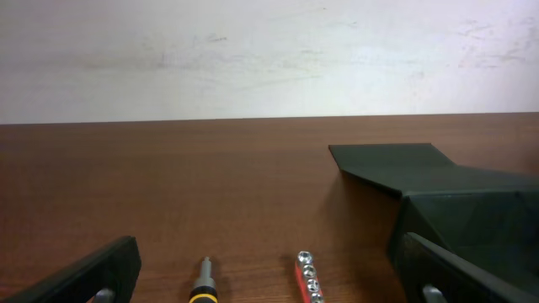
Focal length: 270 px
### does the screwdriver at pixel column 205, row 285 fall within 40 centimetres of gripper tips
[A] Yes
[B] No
A

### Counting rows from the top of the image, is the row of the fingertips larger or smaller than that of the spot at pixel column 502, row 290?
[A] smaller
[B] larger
A

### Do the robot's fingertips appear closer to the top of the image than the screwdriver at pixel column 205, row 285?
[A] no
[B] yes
B

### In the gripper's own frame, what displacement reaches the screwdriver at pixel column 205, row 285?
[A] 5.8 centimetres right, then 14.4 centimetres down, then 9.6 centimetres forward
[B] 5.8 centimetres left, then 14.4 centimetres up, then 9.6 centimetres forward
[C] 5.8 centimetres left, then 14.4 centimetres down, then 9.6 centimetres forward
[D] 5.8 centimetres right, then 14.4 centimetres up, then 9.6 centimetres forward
C

